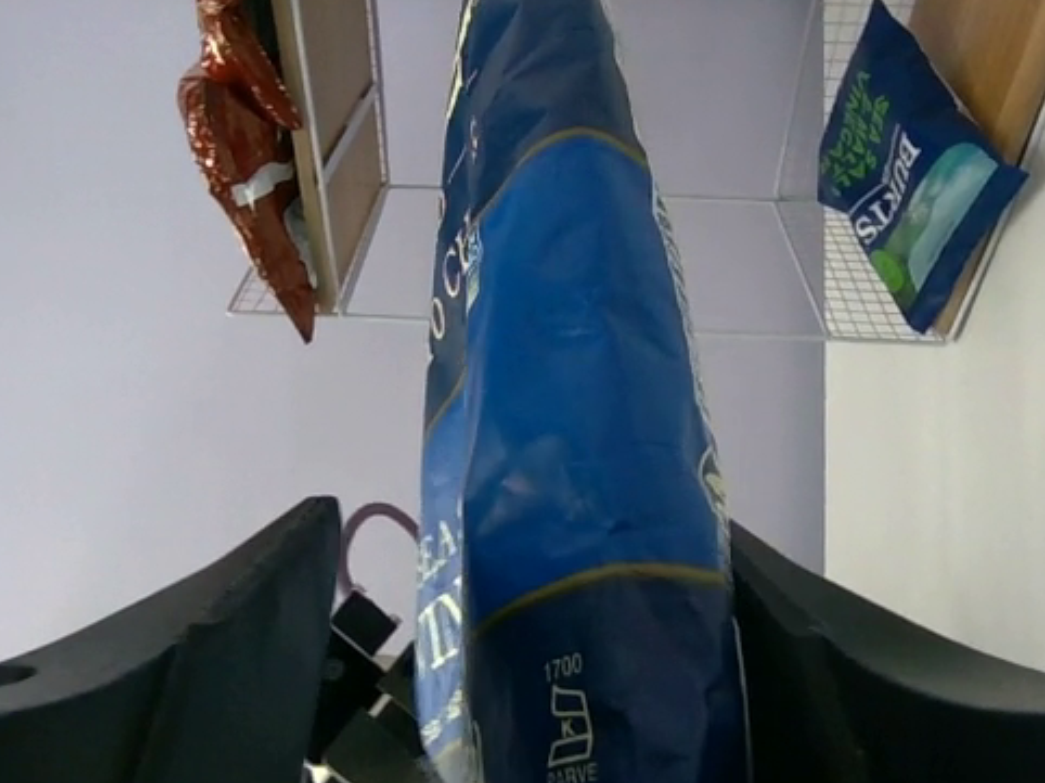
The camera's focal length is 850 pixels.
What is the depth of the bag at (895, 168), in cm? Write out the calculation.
True span ≈ 9.7 cm
Edges: (842, 212), (963, 113)
Span in the image = √((963 - 842)² + (212 - 113)²) = 156 px
Distance = focal length × true span / span in the image = 850 × 9.7 / 156 = 52.9 cm
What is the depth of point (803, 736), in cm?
8.6
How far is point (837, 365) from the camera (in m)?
0.764
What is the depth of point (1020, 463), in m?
0.469
